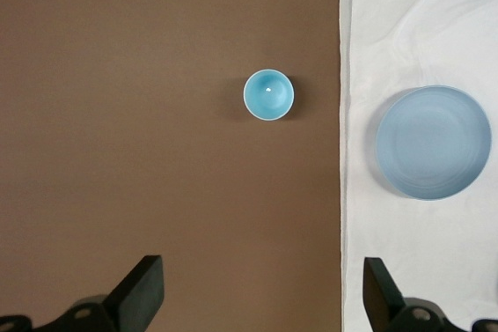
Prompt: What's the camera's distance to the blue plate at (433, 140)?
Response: approximately 59.7cm

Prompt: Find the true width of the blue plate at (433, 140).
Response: approximately 20.0cm

